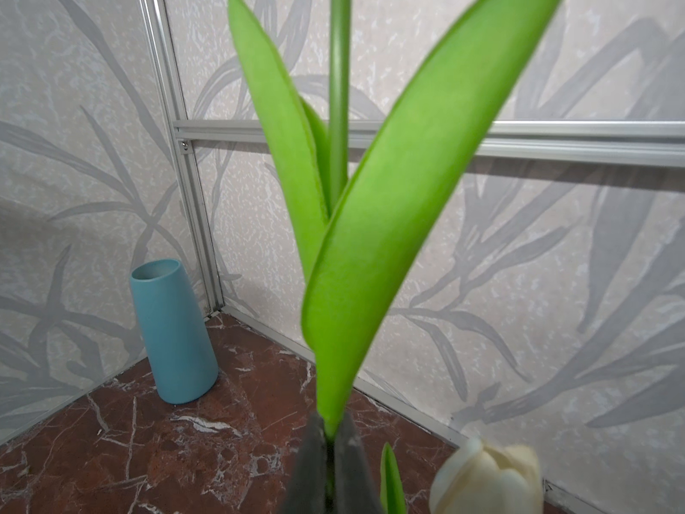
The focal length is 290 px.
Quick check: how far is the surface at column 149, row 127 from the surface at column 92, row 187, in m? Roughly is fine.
0.15 m
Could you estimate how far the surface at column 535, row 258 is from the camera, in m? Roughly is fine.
0.33 m
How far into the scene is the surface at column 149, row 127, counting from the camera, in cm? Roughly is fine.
55 cm
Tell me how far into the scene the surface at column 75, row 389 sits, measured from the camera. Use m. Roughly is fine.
0.53 m
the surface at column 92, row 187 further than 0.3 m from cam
yes
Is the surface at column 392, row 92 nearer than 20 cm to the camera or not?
no
